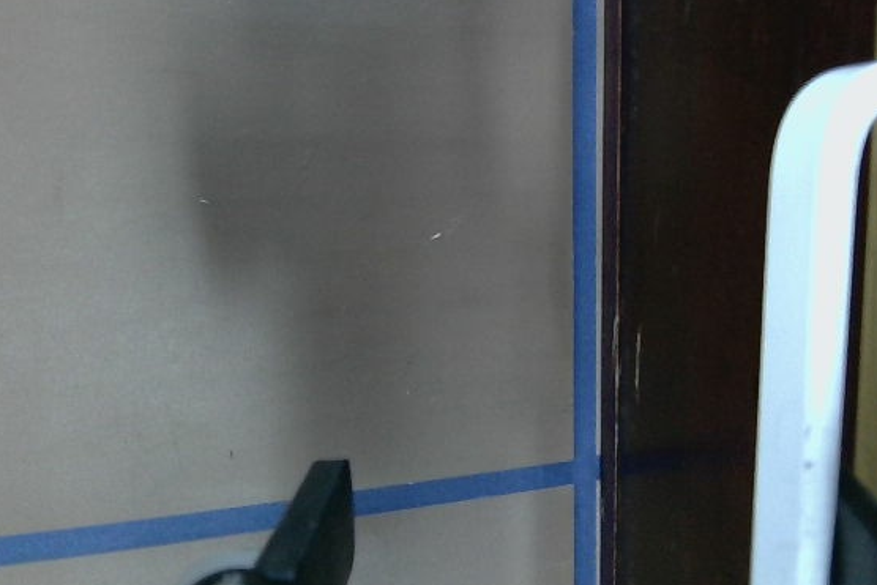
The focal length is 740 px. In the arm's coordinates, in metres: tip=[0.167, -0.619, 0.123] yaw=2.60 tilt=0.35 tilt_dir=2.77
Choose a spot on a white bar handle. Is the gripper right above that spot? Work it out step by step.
White bar handle: at (830, 117)
Spot straight below the gripper: (433, 299)
Error right in the image ≈ 0.036 m
Error up in the image ≈ 0.064 m
Image right, in the arm's axes = (cos(yaw), sin(yaw)) = (cos(2.60), sin(2.60)) = (-0.857, 0.516)
Image up, in the arm's axes = (-sin(yaw), cos(yaw)) = (-0.516, -0.857)
Move = error right × image right + error up × image up = 0.036 × (-0.857, 0.516) + 0.064 × (-0.516, -0.857) = (-0.064, -0.036) m
New position = tip + move = (0.167, -0.619) + (-0.064, -0.036) = (0.103, -0.655) m
Distance to move = √((-0.064)² + (-0.036)²) = 0.073 m
Lined up (within 0.02 m)? 0.073 ≥ 0.02, so no
